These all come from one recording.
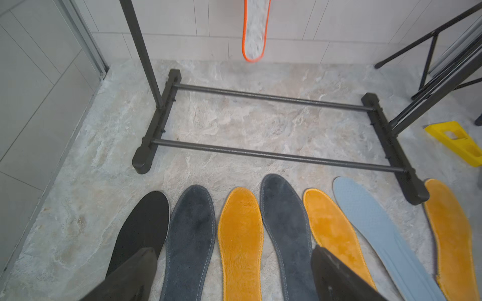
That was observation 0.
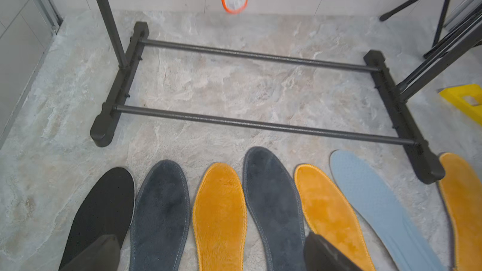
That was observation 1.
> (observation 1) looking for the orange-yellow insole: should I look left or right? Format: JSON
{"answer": "right"}
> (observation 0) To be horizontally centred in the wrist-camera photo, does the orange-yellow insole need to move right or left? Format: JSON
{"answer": "left"}
